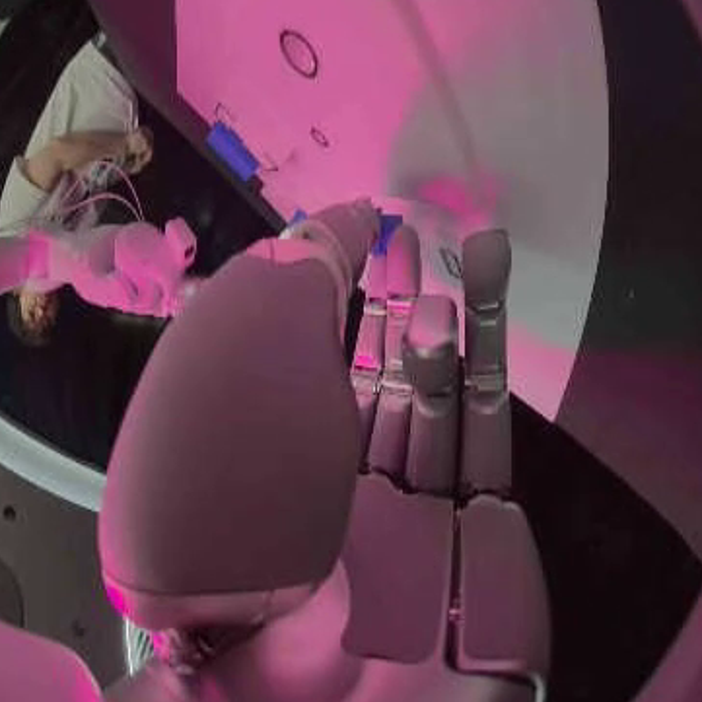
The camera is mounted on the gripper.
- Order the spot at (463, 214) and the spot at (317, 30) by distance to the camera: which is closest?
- the spot at (317, 30)
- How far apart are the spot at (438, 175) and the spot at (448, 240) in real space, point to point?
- 4.1 centimetres
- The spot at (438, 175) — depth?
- 9.8 centimetres
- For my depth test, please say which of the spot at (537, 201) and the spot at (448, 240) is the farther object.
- the spot at (448, 240)
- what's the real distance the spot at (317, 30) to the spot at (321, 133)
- 6.0 centimetres
